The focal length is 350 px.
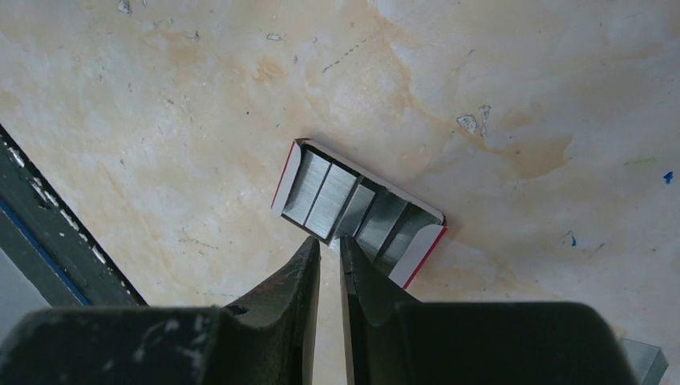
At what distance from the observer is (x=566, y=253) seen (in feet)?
0.43

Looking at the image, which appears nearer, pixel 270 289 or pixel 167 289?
pixel 270 289

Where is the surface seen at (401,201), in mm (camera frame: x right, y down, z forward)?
(25, 3, 144)

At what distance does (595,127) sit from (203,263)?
8.32 inches

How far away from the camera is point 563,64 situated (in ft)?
0.36

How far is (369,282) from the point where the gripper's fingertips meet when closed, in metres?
0.06

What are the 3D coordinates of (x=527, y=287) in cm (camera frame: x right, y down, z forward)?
(7.7, 3.8, 14.2)

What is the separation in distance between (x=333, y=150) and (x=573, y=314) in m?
0.12

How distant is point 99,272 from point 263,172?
0.651 feet

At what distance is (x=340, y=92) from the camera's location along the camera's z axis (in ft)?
0.46

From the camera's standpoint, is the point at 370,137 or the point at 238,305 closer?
the point at 238,305

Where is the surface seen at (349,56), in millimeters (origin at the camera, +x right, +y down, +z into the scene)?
(3, -54, 135)

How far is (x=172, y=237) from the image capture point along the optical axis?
222 millimetres

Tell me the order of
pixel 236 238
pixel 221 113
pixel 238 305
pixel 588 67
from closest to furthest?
pixel 238 305, pixel 588 67, pixel 221 113, pixel 236 238

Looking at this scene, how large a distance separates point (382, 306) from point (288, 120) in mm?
104

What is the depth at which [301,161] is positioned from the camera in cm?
15.4

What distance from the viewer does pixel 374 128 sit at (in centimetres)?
14.2

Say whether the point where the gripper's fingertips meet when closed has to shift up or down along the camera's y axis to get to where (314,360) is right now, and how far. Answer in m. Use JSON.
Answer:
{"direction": "down", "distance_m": 0.081}

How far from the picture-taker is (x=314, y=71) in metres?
0.14

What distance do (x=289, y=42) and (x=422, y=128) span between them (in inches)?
2.55

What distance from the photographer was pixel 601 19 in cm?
10.1

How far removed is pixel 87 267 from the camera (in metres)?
0.28

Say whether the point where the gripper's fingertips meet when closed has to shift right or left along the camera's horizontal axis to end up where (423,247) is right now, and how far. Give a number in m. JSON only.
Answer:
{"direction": "right", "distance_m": 0.039}

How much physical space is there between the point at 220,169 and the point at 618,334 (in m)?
0.19

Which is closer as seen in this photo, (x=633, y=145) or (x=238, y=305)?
(x=238, y=305)

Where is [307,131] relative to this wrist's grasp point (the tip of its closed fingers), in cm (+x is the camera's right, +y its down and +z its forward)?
(-1.1, -4.9, 0.5)

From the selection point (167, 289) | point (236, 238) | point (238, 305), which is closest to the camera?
point (238, 305)
